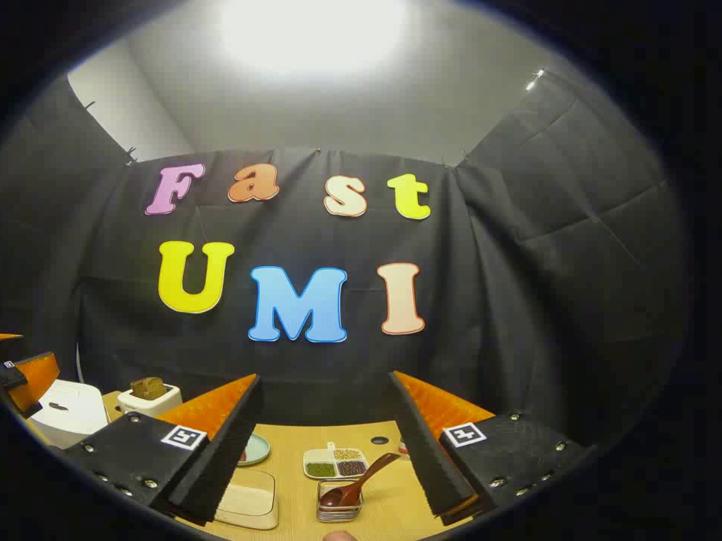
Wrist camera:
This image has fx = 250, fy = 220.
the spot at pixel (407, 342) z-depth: 88cm
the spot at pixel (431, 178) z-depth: 121cm
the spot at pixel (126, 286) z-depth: 66cm
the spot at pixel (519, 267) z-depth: 75cm
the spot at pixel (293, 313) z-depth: 82cm
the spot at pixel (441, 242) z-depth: 105cm
